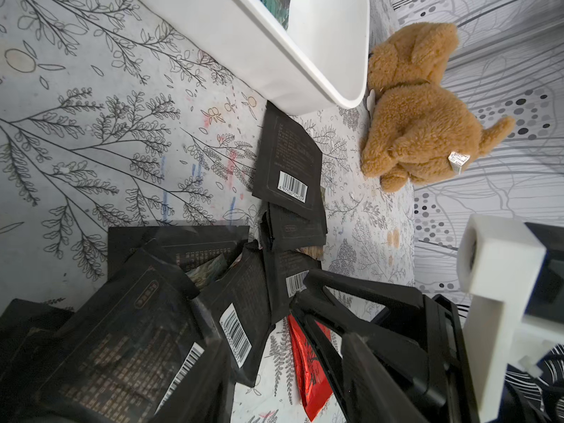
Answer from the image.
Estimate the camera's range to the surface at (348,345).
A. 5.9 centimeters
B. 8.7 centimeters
B. 8.7 centimeters
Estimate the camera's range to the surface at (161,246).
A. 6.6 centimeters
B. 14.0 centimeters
B. 14.0 centimeters
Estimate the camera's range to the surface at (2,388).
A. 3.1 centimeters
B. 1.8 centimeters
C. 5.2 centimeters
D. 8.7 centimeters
D. 8.7 centimeters
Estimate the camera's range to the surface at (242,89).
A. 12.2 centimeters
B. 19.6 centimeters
B. 19.6 centimeters
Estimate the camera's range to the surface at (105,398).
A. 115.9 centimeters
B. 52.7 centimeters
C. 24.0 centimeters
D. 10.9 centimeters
D. 10.9 centimeters
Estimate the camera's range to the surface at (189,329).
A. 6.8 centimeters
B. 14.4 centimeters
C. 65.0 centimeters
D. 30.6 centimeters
B. 14.4 centimeters
